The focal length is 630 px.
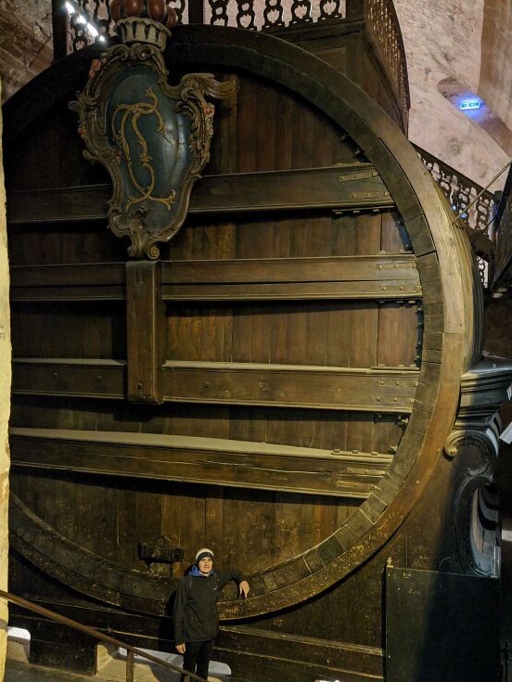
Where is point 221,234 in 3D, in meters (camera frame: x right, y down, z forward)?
(-0.20, -0.59, 3.53)

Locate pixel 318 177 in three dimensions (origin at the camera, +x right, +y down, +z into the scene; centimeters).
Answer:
(32, -84, 329)

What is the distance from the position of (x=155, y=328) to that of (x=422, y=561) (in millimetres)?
1888

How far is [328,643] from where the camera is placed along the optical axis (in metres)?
3.38

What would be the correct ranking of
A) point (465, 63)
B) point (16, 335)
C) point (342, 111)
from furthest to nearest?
1. point (465, 63)
2. point (16, 335)
3. point (342, 111)

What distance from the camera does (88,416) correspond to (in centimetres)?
377

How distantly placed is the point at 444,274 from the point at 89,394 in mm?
2063

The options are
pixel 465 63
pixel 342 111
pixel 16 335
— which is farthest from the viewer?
pixel 465 63

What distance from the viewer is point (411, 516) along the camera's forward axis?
3281 millimetres

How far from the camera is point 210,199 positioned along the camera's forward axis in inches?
135

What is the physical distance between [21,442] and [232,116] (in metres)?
2.28

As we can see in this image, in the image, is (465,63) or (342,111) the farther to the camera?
(465,63)

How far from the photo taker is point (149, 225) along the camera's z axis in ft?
11.2

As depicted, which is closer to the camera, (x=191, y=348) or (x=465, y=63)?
(x=191, y=348)

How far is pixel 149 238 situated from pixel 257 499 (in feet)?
5.14

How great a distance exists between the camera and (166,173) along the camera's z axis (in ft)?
11.1

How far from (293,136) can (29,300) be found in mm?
1804

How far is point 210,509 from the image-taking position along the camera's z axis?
3577mm

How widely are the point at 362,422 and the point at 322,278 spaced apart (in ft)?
2.58

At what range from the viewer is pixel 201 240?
3.55m

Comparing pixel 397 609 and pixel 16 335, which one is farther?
pixel 16 335

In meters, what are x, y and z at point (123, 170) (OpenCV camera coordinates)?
(-0.72, -0.93, 3.43)

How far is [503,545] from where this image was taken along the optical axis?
5.31 metres
